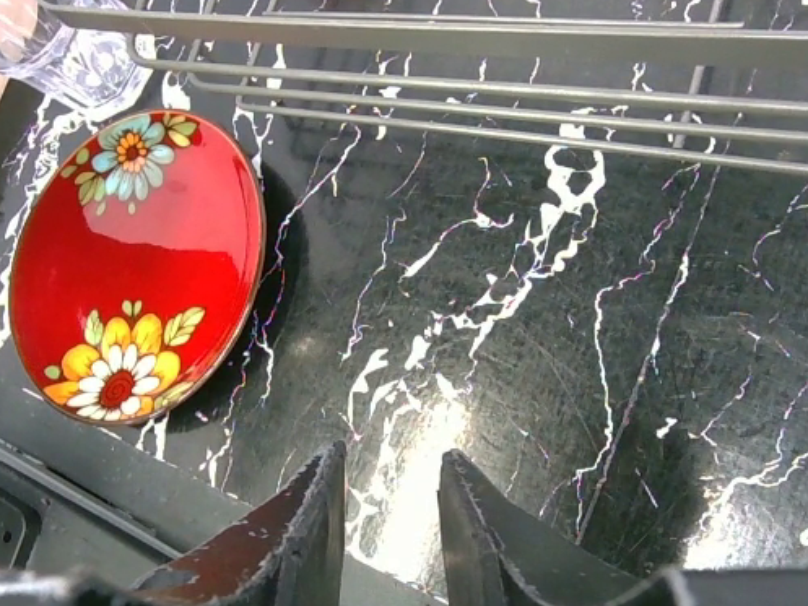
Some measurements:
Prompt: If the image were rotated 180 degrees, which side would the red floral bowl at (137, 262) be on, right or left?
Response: right

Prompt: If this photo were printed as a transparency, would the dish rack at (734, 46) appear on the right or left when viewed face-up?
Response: right

